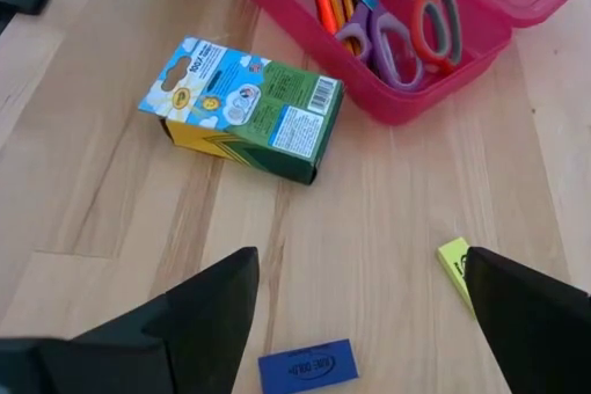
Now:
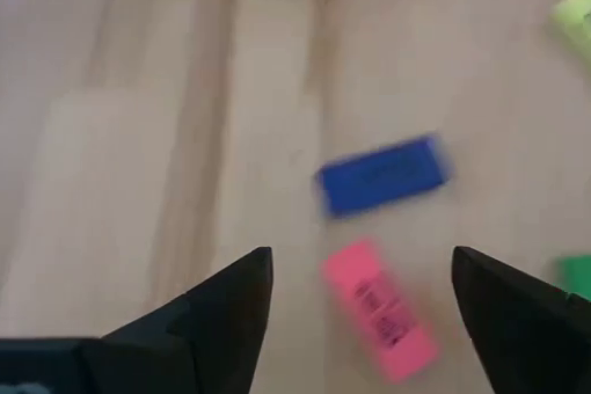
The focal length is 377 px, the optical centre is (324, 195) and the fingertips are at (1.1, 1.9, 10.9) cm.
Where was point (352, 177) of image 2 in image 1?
[282, 366]
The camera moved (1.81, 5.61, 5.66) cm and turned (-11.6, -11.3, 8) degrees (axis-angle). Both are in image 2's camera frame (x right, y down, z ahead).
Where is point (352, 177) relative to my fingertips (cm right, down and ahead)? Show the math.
Match in image 1: (282, 366)
Lens distortion: small
With the camera's turn undone = (282, 366) rotated by (11.6, 11.3, -8) degrees = (375, 280)
Shift in y = 280 − 177 = 103 px
Pixels from centre = 280 − 195 = 85 px
Depth = (focal length × move down − pixels from centre × move ahead) ÷ shift = (377 × 5.61 − 85 × 5.66) ÷ 103 = (2114.97 − 481.1) ÷ 103 = 1633.87 ÷ 103 = 15.9 cm
Right of the camera = (x − centre x) × depth ÷ focal length = (352 − 324) × 15.9 ÷ 377 = 1.2 cm
Down from the camera = (y − centre y) × depth ÷ focal length = (177 − 195) × 15.9 ÷ 377 = -0.8 cm
Offset = (right, down, depth) − fingertips = (1.2, -0.8, 15.9) − (1.1, 1.9, 10.9) = (0.1, -2.7, 5.0) cm
Between the fingers? no
